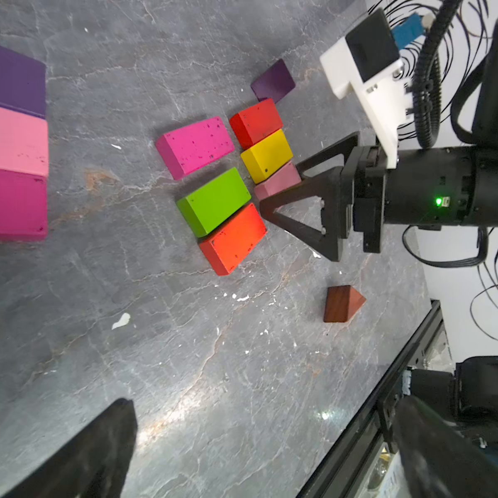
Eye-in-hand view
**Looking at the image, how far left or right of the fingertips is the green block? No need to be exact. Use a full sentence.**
The lateral move that lines the hand up with the green block is 35 millimetres to the left.

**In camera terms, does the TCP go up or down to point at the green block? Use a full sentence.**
For the fingers to point right at the green block, the wrist-cam view says move up.

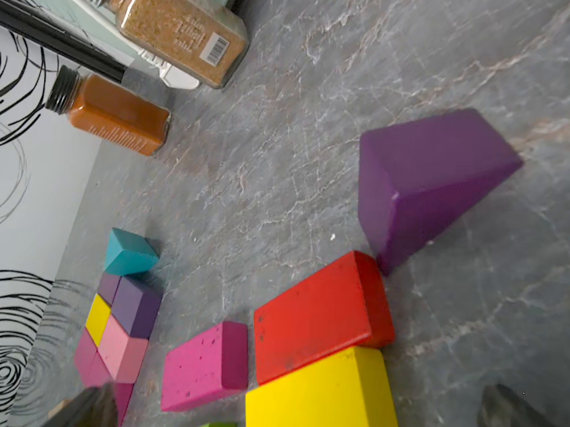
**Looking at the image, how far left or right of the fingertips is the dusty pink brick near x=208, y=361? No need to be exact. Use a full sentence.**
The lateral move that lines the hand up with the dusty pink brick near x=208, y=361 is 44 millimetres to the left.

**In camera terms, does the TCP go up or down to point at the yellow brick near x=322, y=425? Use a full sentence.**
For the fingers to point right at the yellow brick near x=322, y=425, the wrist-cam view says move down.

